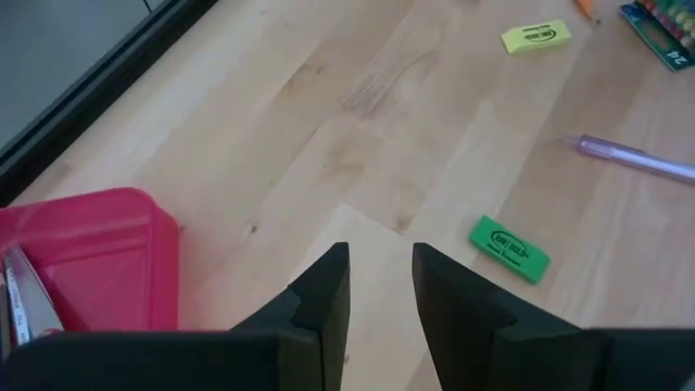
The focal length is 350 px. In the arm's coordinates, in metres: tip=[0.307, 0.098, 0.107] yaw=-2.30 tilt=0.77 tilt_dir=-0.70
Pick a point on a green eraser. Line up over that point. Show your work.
Green eraser: at (525, 259)
Spot straight below the gripper: (373, 306)
Offset right in the picture ≈ 0.093 m
Offset up in the picture ≈ 0.027 m
Picture right, in the arm's axes = (cos(yaw), sin(yaw)) = (cos(-2.30), sin(-2.30)) = (-0.666, -0.746)
Picture up, in the arm's axes = (-sin(yaw), cos(yaw)) = (0.746, -0.666)
Move = offset right × picture right + offset up × picture up = 0.093 × (-0.666, -0.746) + 0.027 × (0.746, -0.666) = (-0.042, -0.087) m
Goal = tip + move = (0.307, 0.098) + (-0.042, -0.087) = (0.265, 0.011) m
Length of the move = √((-0.042)² + (-0.087)²) = 0.097 m
Lined up to begin with (within 0.02 m)? 0.097 ≥ 0.02, so no
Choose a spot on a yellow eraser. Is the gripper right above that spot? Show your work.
Yellow eraser: at (548, 34)
Spot straight below the gripper: (373, 306)
Offset right in the picture ≈ 0.145 m
Offset up in the picture ≈ 0.206 m
Picture right, in the arm's axes = (cos(yaw), sin(yaw)) = (cos(-2.30), sin(-2.30)) = (-0.666, -0.746)
Picture up, in the arm's axes = (-sin(yaw), cos(yaw)) = (0.746, -0.666)
Move = offset right × picture right + offset up × picture up = 0.145 × (-0.666, -0.746) + 0.206 × (0.746, -0.666) = (0.057, -0.245) m
Goal = tip + move = (0.307, 0.098) + (0.057, -0.245) = (0.364, -0.147) m
Length of the move = √(0.057² + (-0.245)²) = 0.252 m
Lined up (within 0.02 m)? 0.252 ≥ 0.02, so no
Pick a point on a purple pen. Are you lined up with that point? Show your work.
Purple pen: at (602, 148)
Spot straight below the gripper: (373, 306)
Offset right in the picture ≈ 0.159 m
Offset up in the picture ≈ 0.102 m
Picture right, in the arm's axes = (cos(yaw), sin(yaw)) = (cos(-2.30), sin(-2.30)) = (-0.666, -0.746)
Picture up, in the arm's axes = (-sin(yaw), cos(yaw)) = (0.746, -0.666)
Move = offset right × picture right + offset up × picture up = 0.159 × (-0.666, -0.746) + 0.102 × (0.746, -0.666) = (-0.030, -0.187) m
Goal = tip + move = (0.307, 0.098) + (-0.030, -0.187) = (0.277, -0.089) m
Length of the move = √((-0.030)² + (-0.187)²) = 0.189 m
Lined up (within 0.02 m)? 0.189 ≥ 0.02, so no
